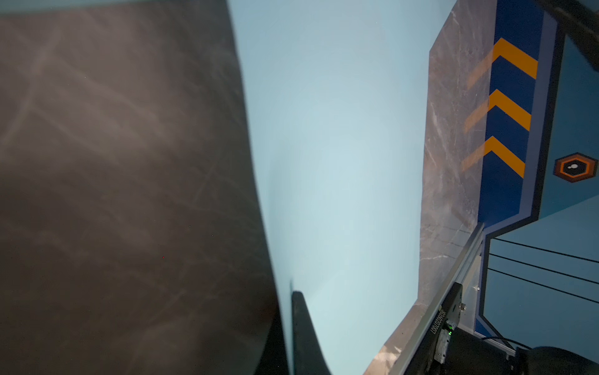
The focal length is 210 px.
Q: Estimate depth: the point at (165,239). (Unit: inches)
A: ~2.5 inches
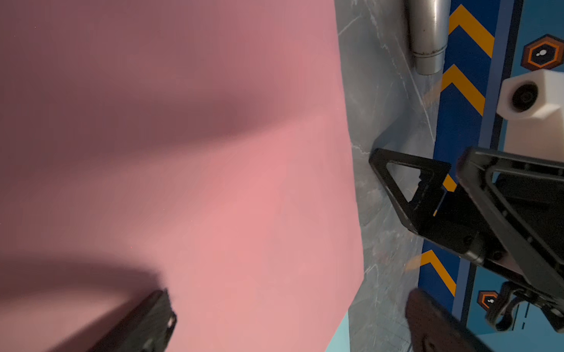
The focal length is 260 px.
Q: Estimate depth: the point at (287,167). (Unit: inches)
A: ~5.7 inches
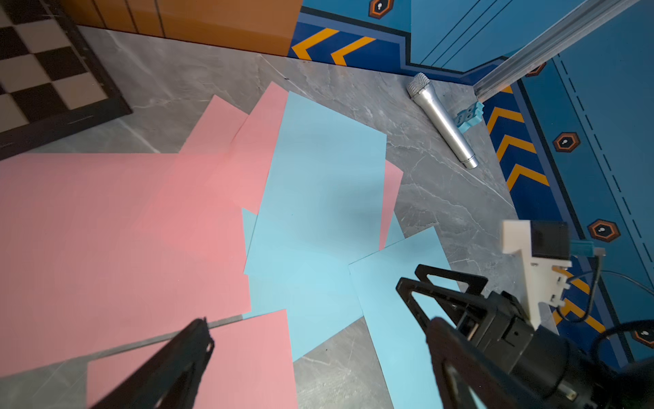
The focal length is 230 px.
Q: Estimate depth: the point at (177,51). (Unit: inches)
A: ~13.7 inches
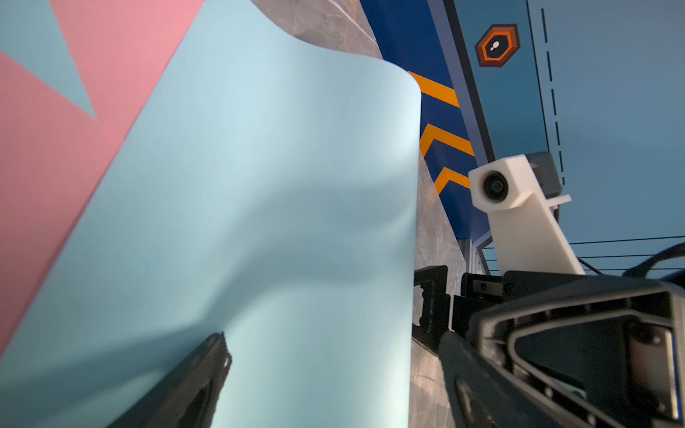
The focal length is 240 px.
Q: Estimate depth: the point at (105,100). (Unit: inches)
A: ~3.2 inches
